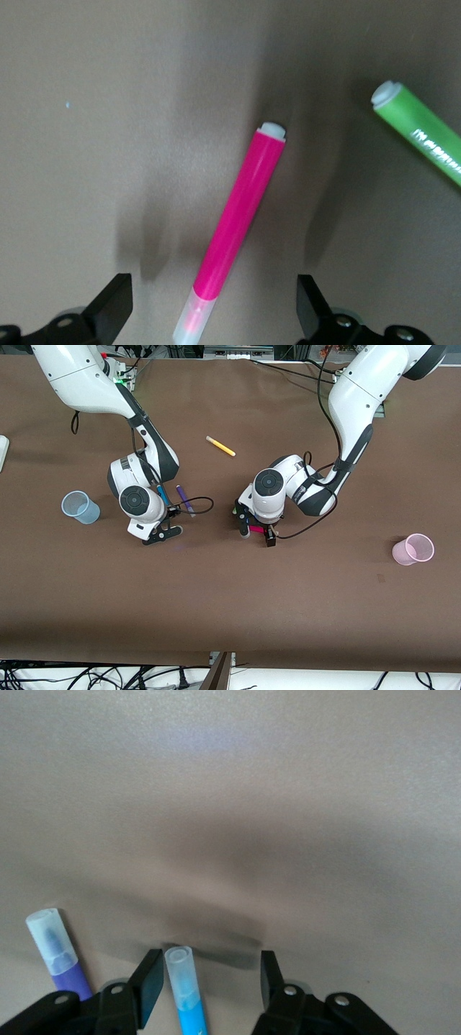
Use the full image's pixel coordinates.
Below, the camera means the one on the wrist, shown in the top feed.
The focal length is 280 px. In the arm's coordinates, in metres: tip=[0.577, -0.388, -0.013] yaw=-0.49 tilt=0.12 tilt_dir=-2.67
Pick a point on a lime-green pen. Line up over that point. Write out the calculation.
Lime-green pen: pixel (425, 137)
Going straight down, the gripper lands at: (215, 280)
Error right in the picture ≈ 0.099 m
Error up in the picture ≈ 0.084 m
Picture right, in the arm's axes = (cos(yaw), sin(yaw)) = (cos(-0.49), sin(-0.49)) = (0.882, -0.471)
Picture up, in the arm's axes = (-sin(yaw), cos(yaw)) = (0.471, 0.882)
Move = error right × picture right + error up × picture up = 0.099 × (0.882, -0.471) + 0.084 × (0.471, 0.882) = (0.127, 0.027) m
Goal = tip + move = (0.577, -0.388) + (0.127, 0.027) = (0.704, -0.361) m
Length of the move = √(0.127² + 0.027²) = 0.130 m
Lined up already (within 0.02 m)? 0.130 ≥ 0.02, so no
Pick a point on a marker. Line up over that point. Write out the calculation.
Marker: pixel (242, 223)
Going straight down, the gripper lands at: (215, 280)
Error right in the picture ≈ 0.016 m
Error up in the picture ≈ 0.042 m
Picture right, in the arm's axes = (cos(yaw), sin(yaw)) = (cos(-0.49), sin(-0.49)) = (0.882, -0.471)
Picture up, in the arm's axes = (-sin(yaw), cos(yaw)) = (0.471, 0.882)
Move = error right × picture right + error up × picture up = 0.016 × (0.882, -0.471) + 0.042 × (0.471, 0.882) = (0.034, 0.030) m
Goal = tip + move = (0.577, -0.388) + (0.034, 0.030) = (0.611, -0.358) m
Length of the move = √(0.034² + 0.030²) = 0.045 m
Lined up already (within 0.02 m)? 0.045 ≥ 0.02, so no
